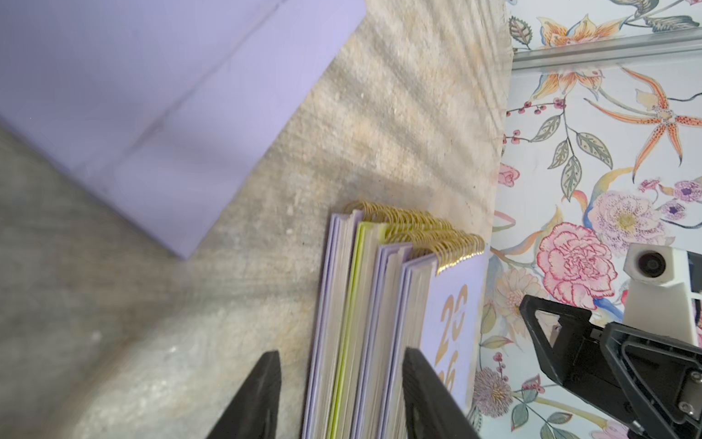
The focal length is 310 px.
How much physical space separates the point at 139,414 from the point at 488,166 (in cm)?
55.2

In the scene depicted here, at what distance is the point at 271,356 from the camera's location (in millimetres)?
92

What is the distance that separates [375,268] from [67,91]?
0.414ft

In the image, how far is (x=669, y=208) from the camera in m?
0.582

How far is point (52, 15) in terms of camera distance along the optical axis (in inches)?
2.51

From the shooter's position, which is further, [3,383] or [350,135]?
[350,135]

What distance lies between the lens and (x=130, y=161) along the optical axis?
8.2 centimetres

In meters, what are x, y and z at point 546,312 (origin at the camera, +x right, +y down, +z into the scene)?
(0.174, 0.077, 0.285)

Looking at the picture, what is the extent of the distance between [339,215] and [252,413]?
0.339 ft

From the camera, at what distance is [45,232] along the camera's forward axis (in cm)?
7.1

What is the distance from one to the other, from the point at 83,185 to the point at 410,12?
0.734ft

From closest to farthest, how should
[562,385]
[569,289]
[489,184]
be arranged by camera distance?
1. [562,385]
2. [489,184]
3. [569,289]

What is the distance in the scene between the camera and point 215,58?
9.6cm

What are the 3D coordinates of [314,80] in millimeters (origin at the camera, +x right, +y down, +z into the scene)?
(-17, -60, 136)

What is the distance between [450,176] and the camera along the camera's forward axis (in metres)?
0.347

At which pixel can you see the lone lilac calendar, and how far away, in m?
(123, 70), 0.077 m

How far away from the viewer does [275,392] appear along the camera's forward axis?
9.2 cm

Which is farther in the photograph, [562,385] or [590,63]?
[590,63]
